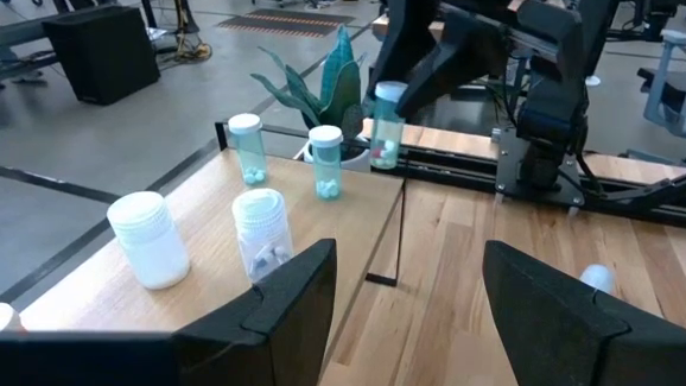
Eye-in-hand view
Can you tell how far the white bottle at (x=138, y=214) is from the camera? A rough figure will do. It's roughly 9 in from the lens.
